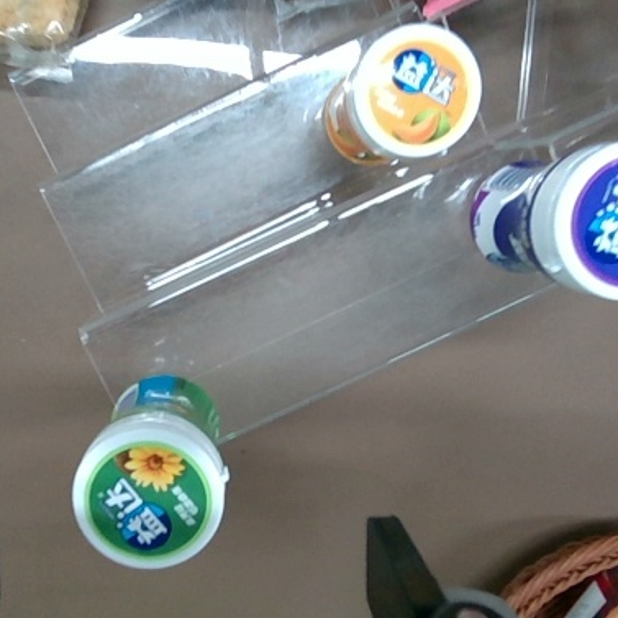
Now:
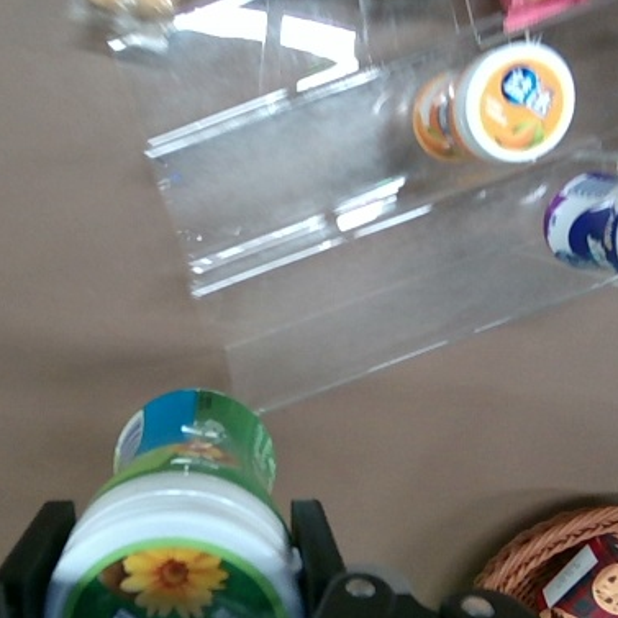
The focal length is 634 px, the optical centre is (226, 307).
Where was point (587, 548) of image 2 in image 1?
[594, 585]
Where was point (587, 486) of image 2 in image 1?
[594, 510]
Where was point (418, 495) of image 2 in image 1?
hidden
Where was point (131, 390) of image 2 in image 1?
[75, 441]
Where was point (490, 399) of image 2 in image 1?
[471, 421]
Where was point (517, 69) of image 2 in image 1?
[407, 53]
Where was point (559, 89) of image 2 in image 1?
[461, 70]
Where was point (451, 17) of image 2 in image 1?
[373, 12]
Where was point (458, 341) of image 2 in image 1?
[426, 361]
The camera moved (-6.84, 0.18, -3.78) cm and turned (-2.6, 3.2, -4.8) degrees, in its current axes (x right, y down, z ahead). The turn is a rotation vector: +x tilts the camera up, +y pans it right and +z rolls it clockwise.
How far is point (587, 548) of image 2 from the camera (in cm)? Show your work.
In image 1: (594, 585)
Lens distortion: small
Without the rotation = (594, 585) rotated by (2.6, -3.2, 4.8) degrees = (520, 571)
Parallax in x = 520 - 587 = -67 px
Pixels from centre = 520 - 226 = 294 px
Depth = (focal length * move right - pixels from centre * move ahead) / parallax = (634 * (-6.84) - 294 * (-3.78)) / (-67) = (-4336.56 - (-1111.32)) / (-67) = -3225.24 / (-67) = 48.1 cm
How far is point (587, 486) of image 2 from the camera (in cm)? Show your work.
In image 1: (594, 510)
Lens distortion: small
Without the rotation = (594, 510) rotated by (2.6, -3.2, 4.8) degrees = (527, 501)
Parallax in x = 527 - 587 = -60 px
Pixels from centre = 527 - 226 = 301 px
Depth = (focal length * move right - pixels from centre * move ahead) / parallax = (634 * (-6.84) - 301 * (-3.78)) / (-60) = (-4336.56 - (-1137.78)) / (-60) = -3198.78 / (-60) = 53.3 cm
